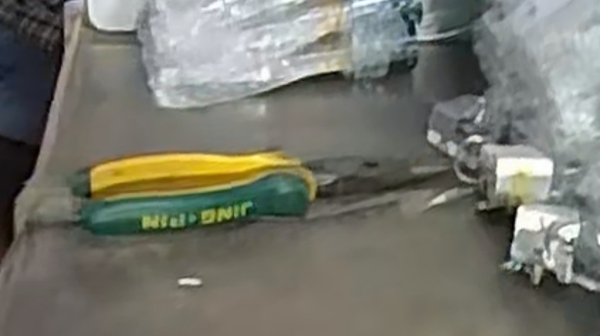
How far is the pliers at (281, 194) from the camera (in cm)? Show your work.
Edge pixels: (81, 199), (448, 167)
Real span parallel to the image plane: about 18.4 cm
Apparent span = sqrt((448 - 81)^2 + (199 - 167)^2) = 368 px
Focal length: about 990 px
Depth = focal length * real span / apparent span = 990 * 18.4 / 368 = 49.5 cm
